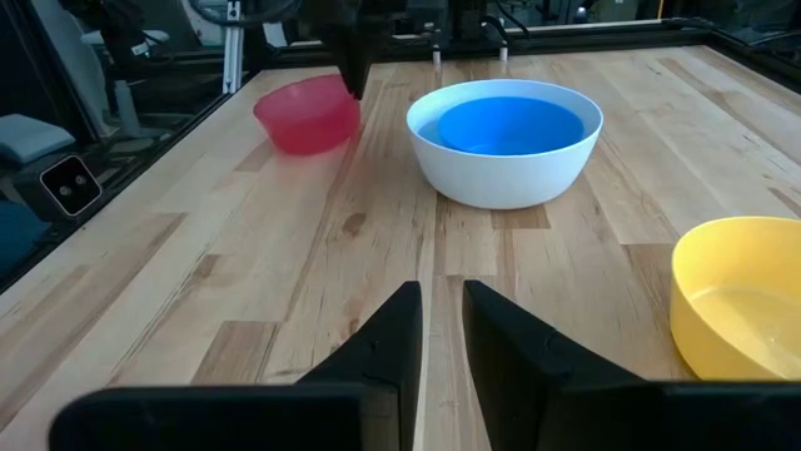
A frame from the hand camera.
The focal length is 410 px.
### Does reaching the yellow bowl located at (735, 298) mean moving the hand left or right?
A. right B. left
A.

### How far is the yellow bowl located at (735, 298) from the tool's pointing line, up or down, in the wrist camera image?
A. 70 millimeters up B. 70 millimeters down
B.

### For a student exercise: find the displacement, in the gripper frame, from the fingertips to the pink bowl located at (307, 123).
A. 110 millimeters right, 9 millimeters up, 331 millimeters forward B. 110 millimeters left, 9 millimeters up, 331 millimeters forward
B.

### Does the white bowl located at (502, 182) lie left or right of the jaws?
A. left B. right
B.

### What's the approach distance from the fingertips to the white bowl located at (502, 182)?
A. 354 millimeters B. 630 millimeters C. 112 millimeters D. 199 millimeters
D.

### Is the blue bowl located at (493, 125) further left than the gripper is?
A. Yes B. No
B.

### Please estimate how far the yellow bowl located at (735, 298) lies ahead of the gripper tips along its pointing axis.
A. 116 millimeters B. 14 millimeters C. 57 millimeters D. 28 millimeters
A.

